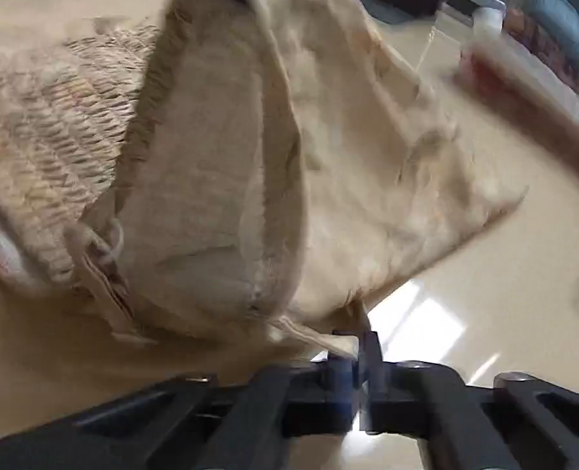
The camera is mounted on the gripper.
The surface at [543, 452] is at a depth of 6.1 centimeters.
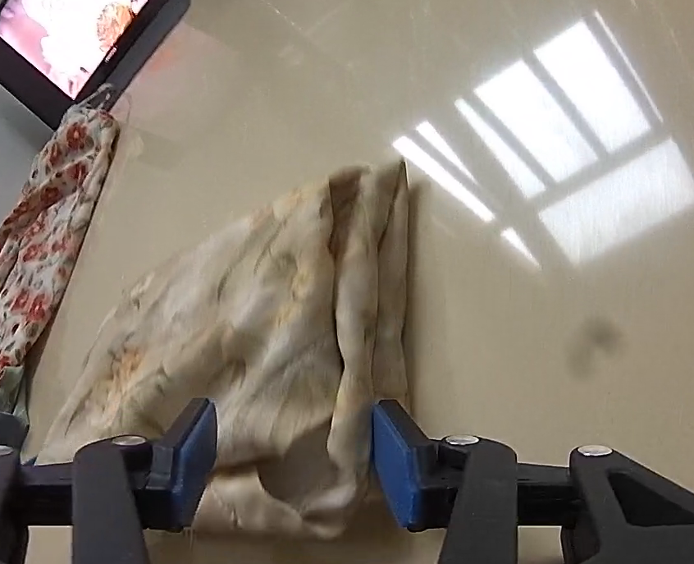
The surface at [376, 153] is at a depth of 24.2 centimeters.
